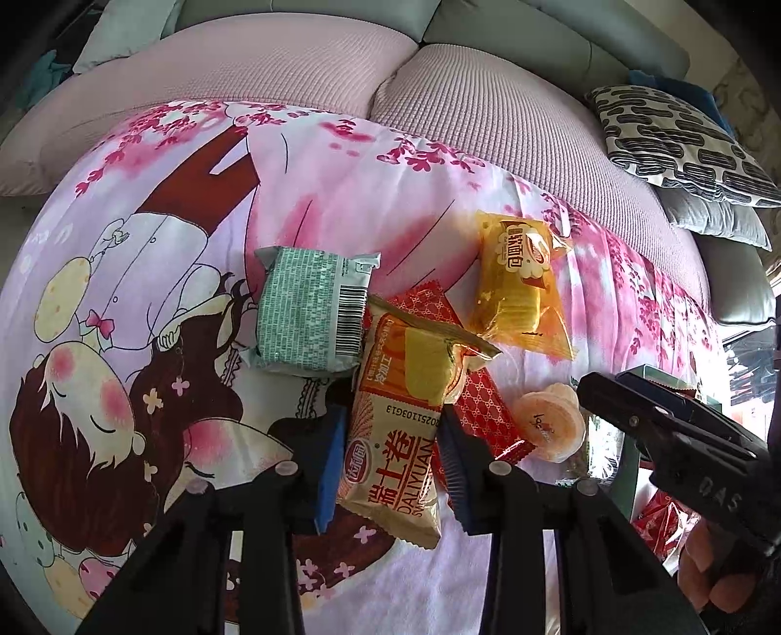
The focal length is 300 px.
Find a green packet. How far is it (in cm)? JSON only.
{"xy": [310, 318], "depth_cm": 12.7}
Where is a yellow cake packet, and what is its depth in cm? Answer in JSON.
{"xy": [520, 288], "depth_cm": 14.3}
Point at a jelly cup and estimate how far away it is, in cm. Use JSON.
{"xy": [552, 425], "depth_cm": 14.2}
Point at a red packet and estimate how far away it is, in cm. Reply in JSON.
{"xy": [481, 406], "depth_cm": 15.2}
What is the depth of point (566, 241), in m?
0.229
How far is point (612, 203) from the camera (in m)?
0.285
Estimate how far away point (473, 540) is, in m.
0.135
